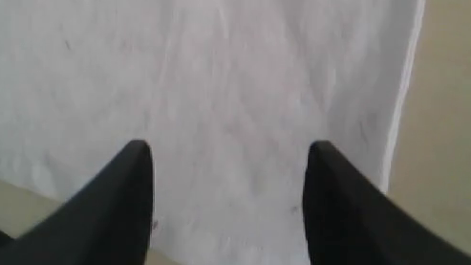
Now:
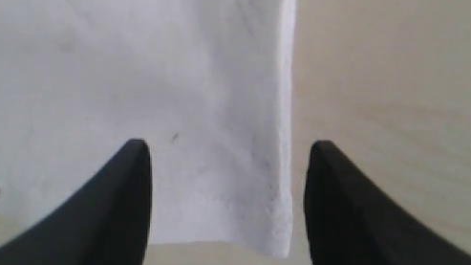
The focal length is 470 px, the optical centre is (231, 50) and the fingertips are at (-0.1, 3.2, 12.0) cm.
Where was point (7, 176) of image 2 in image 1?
[167, 215]
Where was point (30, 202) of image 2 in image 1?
[179, 237]
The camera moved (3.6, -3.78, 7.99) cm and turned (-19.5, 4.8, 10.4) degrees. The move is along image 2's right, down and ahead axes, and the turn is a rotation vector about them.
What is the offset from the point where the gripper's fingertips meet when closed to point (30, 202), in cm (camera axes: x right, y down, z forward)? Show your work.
Match in image 1: (179, 237)
Lens distortion: small
Without the rotation = (179, 237) rotated by (19.5, -4.8, -10.4) degrees = (162, 79)
Parallax in x = 162 - 30 = 132 px
Pixels from centre = 162 - 231 = -69 px
Depth = (focal length * move right - pixels from centre * move ahead) / parallax = (470 * 3.6 - (-69) * 7.99) / 132 = (1692 - (-551.31)) / 132 = 2243.31 / 132 = 17.0 cm
Right of the camera = (x - centre x) * depth / focal length = (30 - 231) * 17.0 / 470 = -7.3 cm
Down from the camera = (y - centre y) * depth / focal length = (202 - 50) * 17.0 / 470 = 5.5 cm
Offset = (right, down, depth) - fingertips = (-7.3, 5.5, 17.0) - (-0.1, 3.2, 12.0) = (-7.2, 2.3, 5.0) cm
Between the fingers? no
